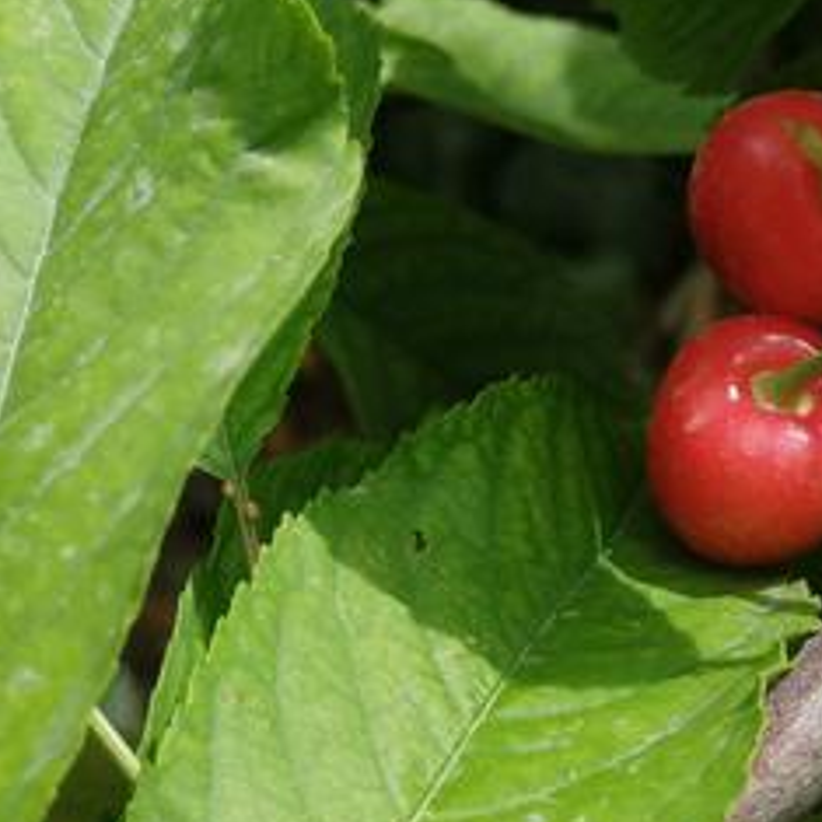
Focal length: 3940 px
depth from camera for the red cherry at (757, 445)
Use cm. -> 30.1 centimetres
